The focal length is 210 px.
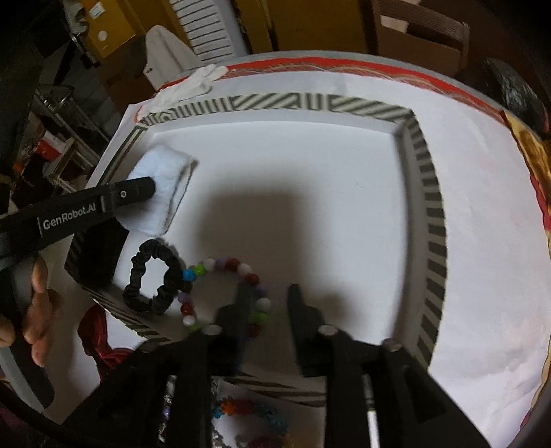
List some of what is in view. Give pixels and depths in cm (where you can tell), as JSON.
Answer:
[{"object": "bead bracelet", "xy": [220, 267]}, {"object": "striped-rim tray", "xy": [428, 207], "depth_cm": 11.1}]

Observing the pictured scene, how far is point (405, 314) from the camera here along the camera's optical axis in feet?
0.356

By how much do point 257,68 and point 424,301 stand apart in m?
0.393

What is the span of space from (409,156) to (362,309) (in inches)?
5.25

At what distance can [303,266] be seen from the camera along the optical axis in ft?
0.458

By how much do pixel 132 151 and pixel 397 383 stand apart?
330mm

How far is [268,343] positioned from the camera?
12.5 centimetres

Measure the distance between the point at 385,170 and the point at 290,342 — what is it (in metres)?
0.154

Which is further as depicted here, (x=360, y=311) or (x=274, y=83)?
(x=274, y=83)

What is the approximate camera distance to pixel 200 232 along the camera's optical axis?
16.8 cm

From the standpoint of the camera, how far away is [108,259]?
0.166 metres

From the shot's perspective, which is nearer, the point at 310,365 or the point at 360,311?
the point at 310,365

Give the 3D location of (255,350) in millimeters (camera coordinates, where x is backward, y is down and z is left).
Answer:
(-124, 75, 7)

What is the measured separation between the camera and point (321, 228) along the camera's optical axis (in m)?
0.147

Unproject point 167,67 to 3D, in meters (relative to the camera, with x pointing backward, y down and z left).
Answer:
(-0.572, -0.676, 0.395)

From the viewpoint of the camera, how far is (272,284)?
0.456 feet

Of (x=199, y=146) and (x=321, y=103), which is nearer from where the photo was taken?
(x=321, y=103)

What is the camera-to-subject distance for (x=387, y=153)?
0.520ft
